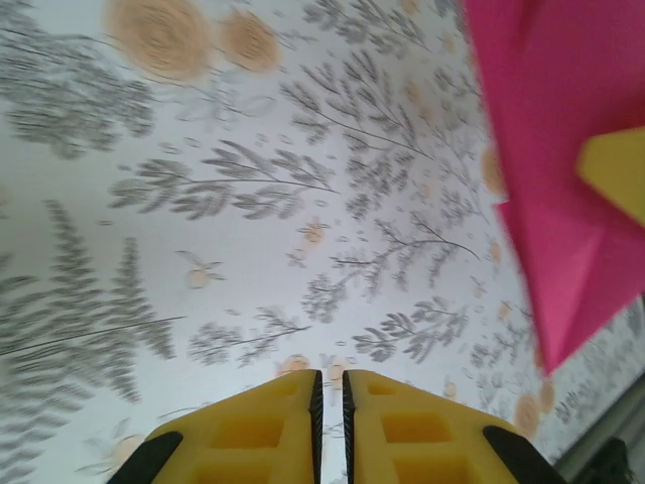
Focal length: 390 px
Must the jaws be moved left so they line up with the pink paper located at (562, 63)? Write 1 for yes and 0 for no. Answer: 0
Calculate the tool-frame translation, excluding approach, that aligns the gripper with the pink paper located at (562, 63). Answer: right by 8.9 cm, then up by 6.9 cm
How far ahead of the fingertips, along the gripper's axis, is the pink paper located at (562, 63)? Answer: 9.5 cm
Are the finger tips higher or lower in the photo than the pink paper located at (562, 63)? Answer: lower
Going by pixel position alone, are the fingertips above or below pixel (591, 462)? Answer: above
